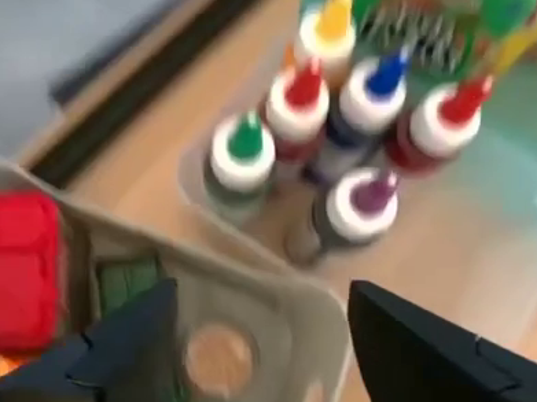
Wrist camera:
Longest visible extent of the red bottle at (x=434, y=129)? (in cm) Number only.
5.8
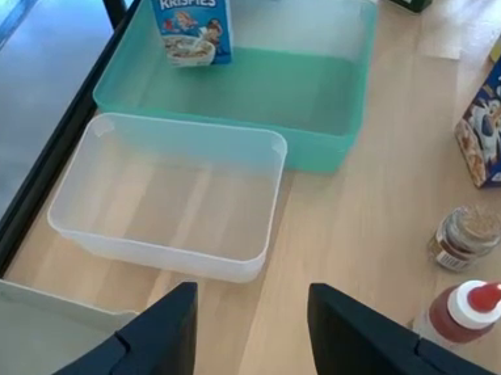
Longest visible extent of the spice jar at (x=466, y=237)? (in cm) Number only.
6.0
